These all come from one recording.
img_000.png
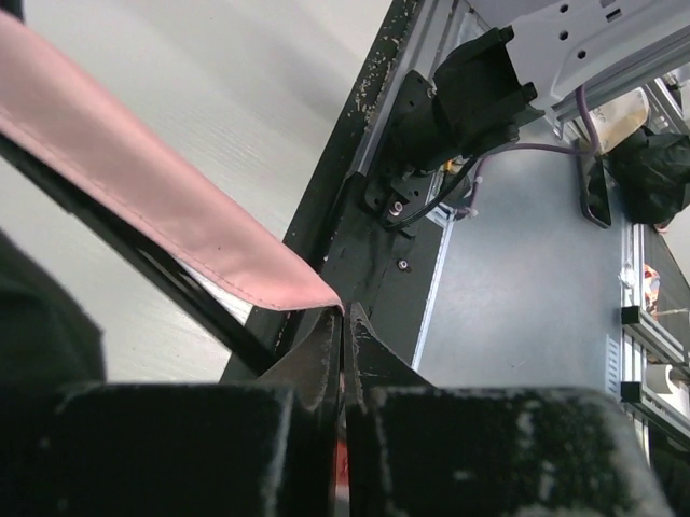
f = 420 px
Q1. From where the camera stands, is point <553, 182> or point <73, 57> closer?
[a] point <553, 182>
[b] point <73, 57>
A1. [b]

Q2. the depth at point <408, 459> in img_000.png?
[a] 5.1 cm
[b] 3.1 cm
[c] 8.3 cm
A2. [b]

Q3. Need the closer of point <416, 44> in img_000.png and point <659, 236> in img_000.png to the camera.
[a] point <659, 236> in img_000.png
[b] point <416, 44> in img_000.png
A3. [b]

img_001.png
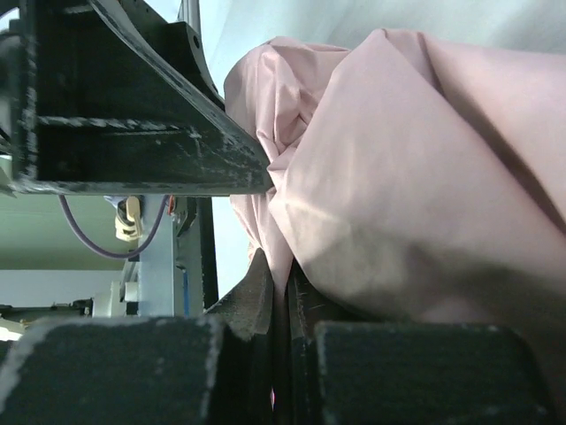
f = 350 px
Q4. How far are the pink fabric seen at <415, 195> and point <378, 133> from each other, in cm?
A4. 1.9 cm.

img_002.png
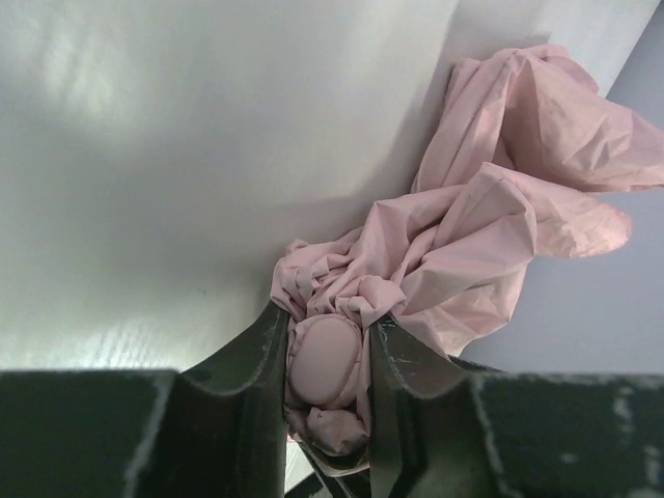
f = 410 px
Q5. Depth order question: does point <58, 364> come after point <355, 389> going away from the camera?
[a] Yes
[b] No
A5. [b]

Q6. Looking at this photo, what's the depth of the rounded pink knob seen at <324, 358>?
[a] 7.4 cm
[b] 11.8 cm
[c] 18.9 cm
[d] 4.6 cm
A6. [b]

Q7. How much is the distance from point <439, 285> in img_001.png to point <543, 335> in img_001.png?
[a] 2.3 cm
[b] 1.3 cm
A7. [a]

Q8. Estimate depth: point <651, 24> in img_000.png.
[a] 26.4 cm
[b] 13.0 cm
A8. [a]

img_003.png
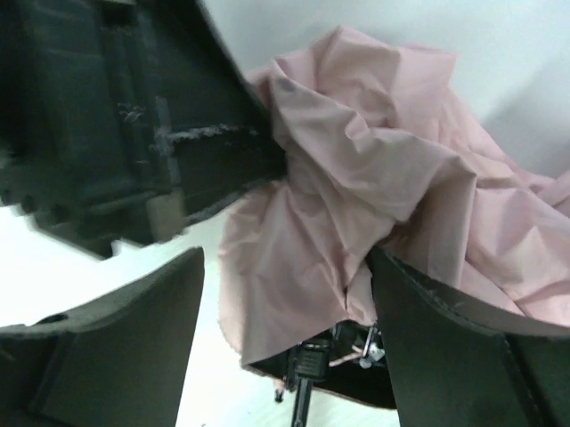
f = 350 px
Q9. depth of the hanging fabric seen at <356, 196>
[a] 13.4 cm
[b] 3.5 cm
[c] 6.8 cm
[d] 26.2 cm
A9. [a]

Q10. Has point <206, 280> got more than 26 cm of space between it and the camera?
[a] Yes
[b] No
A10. [b]

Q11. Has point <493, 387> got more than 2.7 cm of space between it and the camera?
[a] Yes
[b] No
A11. [a]

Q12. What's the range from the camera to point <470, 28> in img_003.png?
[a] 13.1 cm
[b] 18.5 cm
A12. [b]

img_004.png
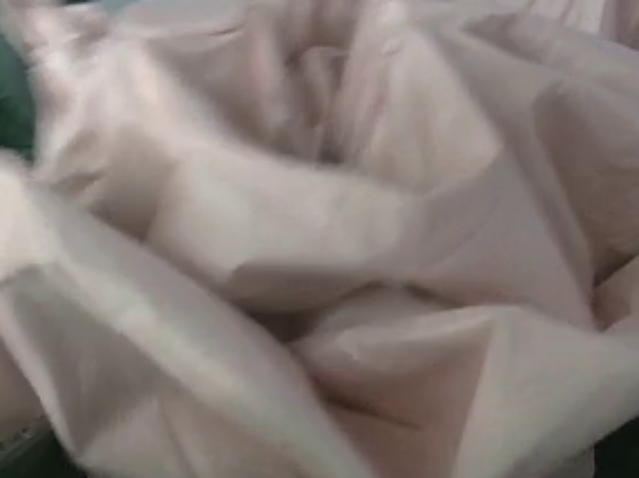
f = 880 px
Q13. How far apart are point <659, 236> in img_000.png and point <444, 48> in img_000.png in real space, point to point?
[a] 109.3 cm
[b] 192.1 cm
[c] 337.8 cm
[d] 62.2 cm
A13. [c]

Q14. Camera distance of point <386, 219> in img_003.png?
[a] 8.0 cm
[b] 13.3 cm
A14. [b]

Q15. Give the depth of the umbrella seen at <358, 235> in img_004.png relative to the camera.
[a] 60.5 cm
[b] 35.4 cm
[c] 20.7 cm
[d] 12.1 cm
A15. [d]

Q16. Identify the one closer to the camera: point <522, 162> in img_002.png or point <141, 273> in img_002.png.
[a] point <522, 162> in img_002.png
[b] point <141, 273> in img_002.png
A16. [b]

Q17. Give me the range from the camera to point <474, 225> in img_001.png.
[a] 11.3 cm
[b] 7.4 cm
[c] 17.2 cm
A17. [b]

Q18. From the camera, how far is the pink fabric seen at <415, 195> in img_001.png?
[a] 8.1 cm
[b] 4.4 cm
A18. [a]

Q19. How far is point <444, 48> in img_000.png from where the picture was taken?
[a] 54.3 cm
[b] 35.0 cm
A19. [a]

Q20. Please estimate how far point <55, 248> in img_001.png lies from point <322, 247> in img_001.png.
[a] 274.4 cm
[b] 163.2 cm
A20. [a]

